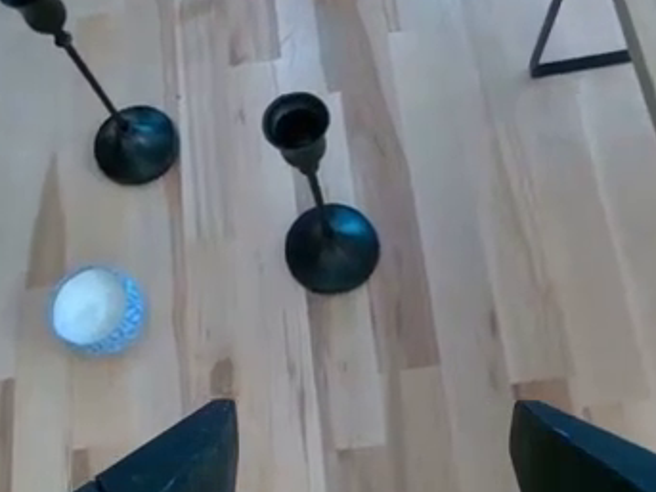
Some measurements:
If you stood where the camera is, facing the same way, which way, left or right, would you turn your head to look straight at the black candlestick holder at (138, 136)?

Left

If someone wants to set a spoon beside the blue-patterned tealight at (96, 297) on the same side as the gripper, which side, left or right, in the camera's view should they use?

Right

